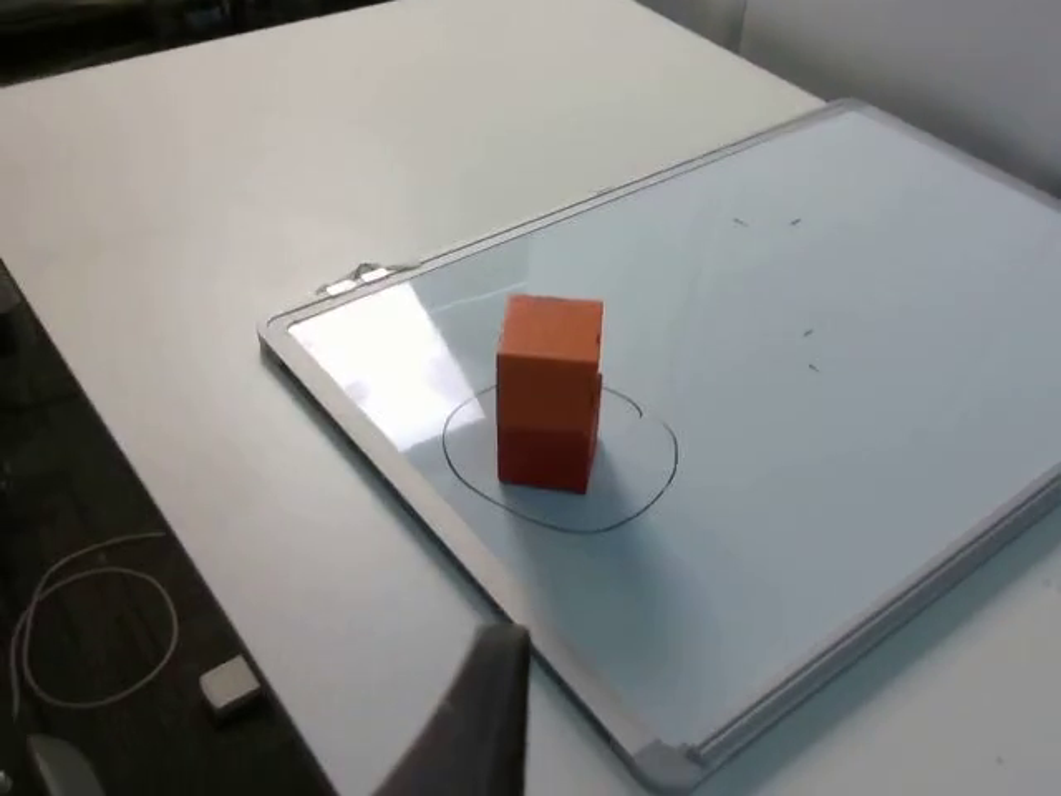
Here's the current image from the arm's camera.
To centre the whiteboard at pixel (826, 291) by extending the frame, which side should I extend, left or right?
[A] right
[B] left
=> A
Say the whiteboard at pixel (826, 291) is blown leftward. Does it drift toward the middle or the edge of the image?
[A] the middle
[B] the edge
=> A
